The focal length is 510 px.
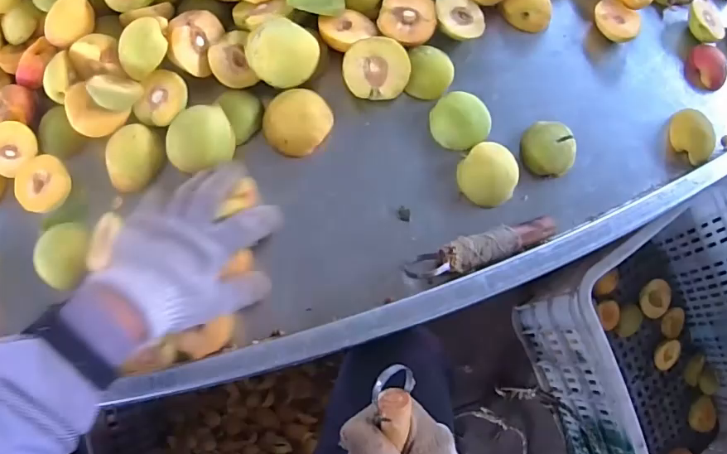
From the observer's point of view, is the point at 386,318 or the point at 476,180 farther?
the point at 476,180

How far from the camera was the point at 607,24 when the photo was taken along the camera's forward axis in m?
0.499

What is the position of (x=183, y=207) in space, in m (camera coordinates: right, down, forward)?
(-0.145, -0.014, 0.394)

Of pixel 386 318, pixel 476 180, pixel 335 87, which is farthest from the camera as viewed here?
pixel 335 87

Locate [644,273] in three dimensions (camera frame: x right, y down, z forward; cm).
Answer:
(54.1, 9.8, 86.1)

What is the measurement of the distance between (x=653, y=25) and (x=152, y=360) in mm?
675

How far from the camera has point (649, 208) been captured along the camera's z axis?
16.87 inches

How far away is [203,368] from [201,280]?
0.243ft

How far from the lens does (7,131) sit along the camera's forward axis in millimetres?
426

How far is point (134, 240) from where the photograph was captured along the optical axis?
0.352 meters

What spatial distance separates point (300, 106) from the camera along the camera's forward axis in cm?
44.7

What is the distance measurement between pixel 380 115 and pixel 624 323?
2.089 ft

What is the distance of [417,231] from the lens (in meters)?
0.461

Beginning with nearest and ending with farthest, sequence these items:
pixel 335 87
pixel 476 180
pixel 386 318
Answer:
1. pixel 386 318
2. pixel 476 180
3. pixel 335 87

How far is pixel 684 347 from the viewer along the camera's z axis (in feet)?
2.847

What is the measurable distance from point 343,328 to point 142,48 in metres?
0.308

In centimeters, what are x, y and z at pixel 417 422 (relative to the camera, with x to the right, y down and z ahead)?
(3.9, 12.6, 31.1)

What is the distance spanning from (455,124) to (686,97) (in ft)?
1.066

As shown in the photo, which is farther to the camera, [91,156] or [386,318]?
[91,156]

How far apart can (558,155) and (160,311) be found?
373mm

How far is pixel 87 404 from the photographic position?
0.928 ft

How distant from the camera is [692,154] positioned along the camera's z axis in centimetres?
49.7
